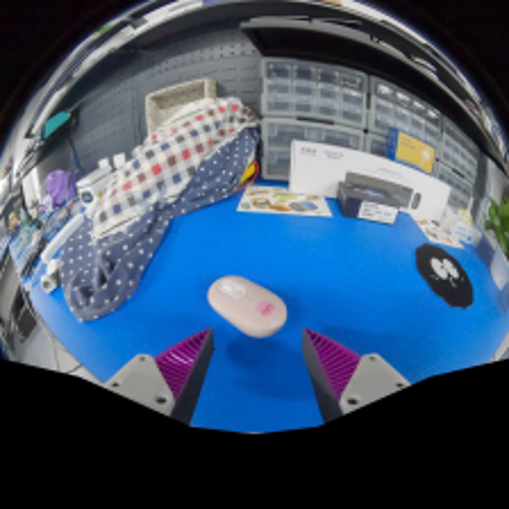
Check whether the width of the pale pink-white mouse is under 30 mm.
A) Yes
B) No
B)
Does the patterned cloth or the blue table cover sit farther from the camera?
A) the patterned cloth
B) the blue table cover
A)
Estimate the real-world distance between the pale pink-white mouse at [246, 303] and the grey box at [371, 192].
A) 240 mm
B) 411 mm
B)
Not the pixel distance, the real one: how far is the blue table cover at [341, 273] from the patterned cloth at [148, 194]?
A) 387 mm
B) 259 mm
A)
